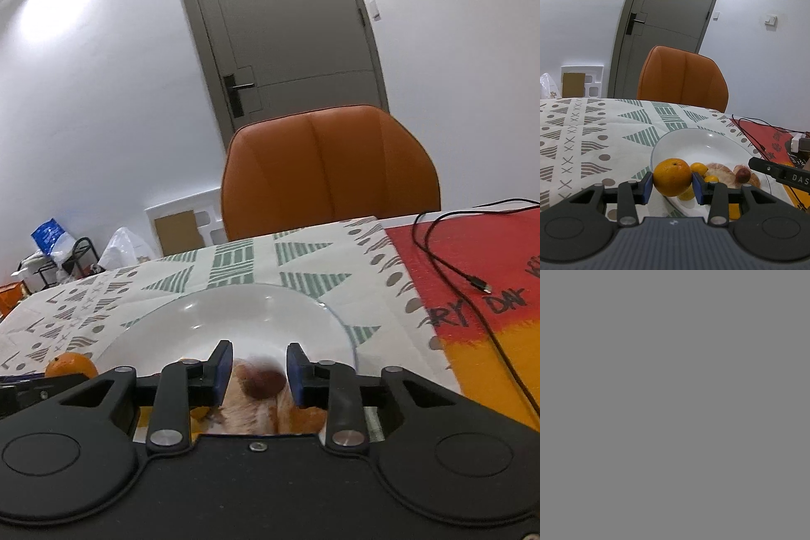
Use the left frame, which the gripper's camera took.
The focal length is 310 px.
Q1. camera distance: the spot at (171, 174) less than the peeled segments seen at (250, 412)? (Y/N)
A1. N.

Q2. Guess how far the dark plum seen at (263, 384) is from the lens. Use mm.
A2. Approx. 196mm.

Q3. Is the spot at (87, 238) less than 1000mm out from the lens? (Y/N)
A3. N.

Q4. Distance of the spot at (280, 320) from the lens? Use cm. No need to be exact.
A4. Approx. 25cm.

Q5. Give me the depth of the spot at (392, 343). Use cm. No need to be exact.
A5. Approx. 22cm.

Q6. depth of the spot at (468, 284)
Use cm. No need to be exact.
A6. Approx. 27cm.

